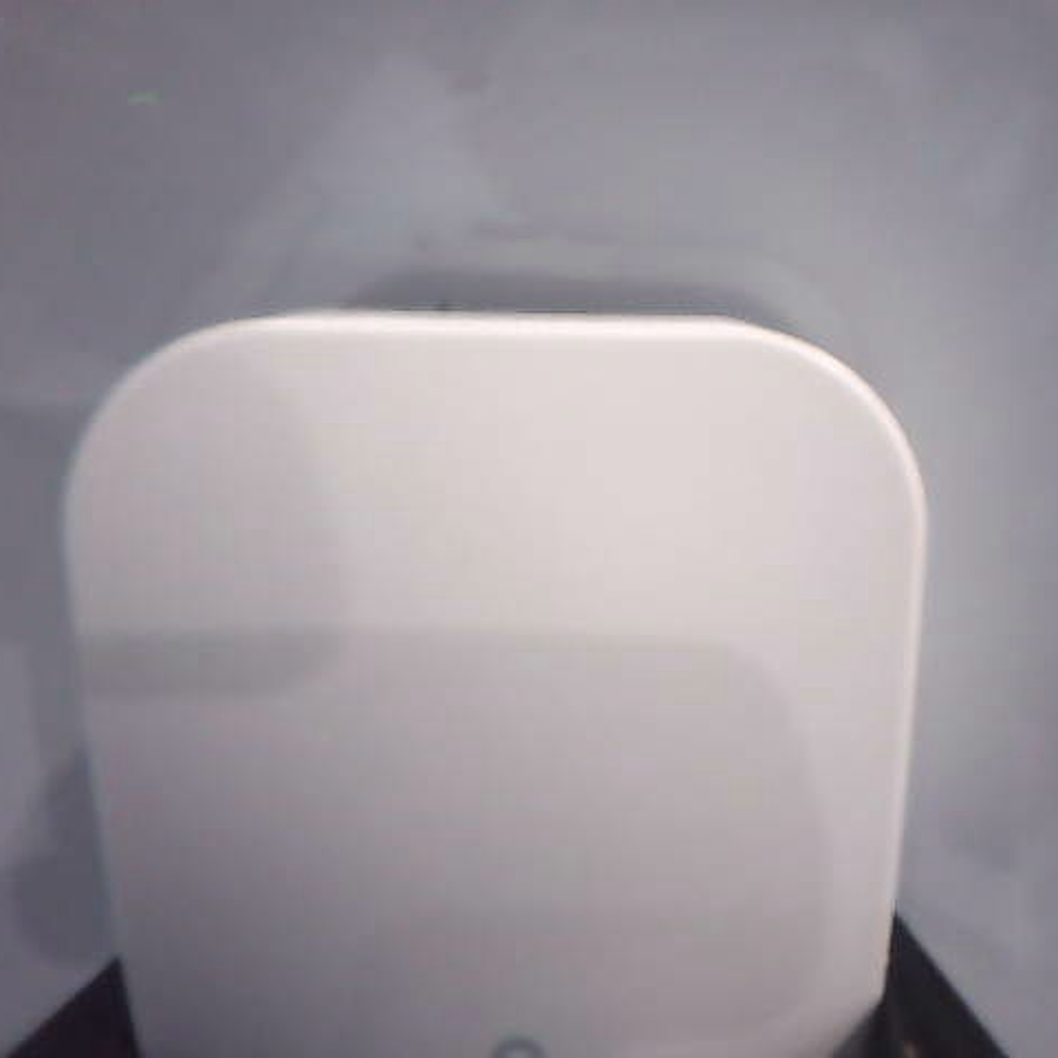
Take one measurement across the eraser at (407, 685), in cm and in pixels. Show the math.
Real size ≈ 6.5 cm
Opposite edges: (80, 685), (915, 685)
Size in the image = 915 - 80 = 835 px
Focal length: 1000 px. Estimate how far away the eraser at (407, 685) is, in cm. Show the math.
Distance from the camera = focal length * real size / size in the image = 1000 * 6.5 / 835 = 7.8 cm
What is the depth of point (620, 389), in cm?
7.8
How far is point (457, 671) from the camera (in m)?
0.080
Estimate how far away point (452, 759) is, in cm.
8.1
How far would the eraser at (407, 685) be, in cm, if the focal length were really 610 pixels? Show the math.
Distance from the camera = focal length * real size / size in the image = 610 * 6.5 / 835 = 4.7 cm
